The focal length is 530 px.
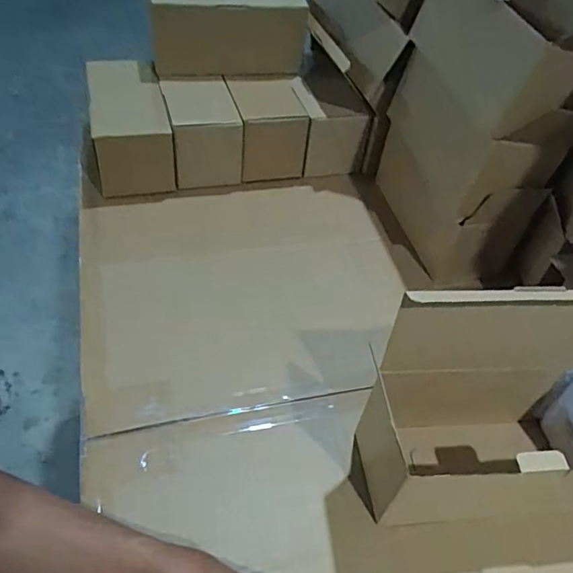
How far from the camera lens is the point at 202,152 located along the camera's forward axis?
2.311 feet

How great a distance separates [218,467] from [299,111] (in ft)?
1.552

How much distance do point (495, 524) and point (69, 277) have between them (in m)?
1.369

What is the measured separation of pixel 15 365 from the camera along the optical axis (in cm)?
132.6

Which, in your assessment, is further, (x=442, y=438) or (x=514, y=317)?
(x=442, y=438)

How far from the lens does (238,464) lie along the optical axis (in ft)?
1.551

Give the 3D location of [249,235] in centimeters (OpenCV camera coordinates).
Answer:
(-4.7, -6.5, 67.2)

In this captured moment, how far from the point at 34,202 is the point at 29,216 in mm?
86

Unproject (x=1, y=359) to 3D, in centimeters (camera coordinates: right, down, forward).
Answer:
(-72.2, 18.4, 134.0)

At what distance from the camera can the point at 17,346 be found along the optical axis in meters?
1.373

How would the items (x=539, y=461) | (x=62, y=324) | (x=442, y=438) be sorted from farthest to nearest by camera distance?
(x=62, y=324)
(x=442, y=438)
(x=539, y=461)

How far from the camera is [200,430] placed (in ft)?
1.605

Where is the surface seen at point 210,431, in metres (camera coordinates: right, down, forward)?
(-0.070, 0.134, 0.491)

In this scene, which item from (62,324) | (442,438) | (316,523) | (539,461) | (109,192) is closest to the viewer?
(539,461)

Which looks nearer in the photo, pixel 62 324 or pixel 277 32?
pixel 277 32

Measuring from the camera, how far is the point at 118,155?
26.09 inches

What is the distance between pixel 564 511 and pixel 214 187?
1.818 ft

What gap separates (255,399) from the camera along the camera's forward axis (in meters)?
0.515

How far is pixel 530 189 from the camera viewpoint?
0.561m

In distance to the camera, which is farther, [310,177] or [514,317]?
[310,177]

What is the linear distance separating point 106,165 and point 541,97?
1.627 ft

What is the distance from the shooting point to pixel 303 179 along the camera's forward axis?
2.572ft

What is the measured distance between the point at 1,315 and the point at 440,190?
1.298 meters
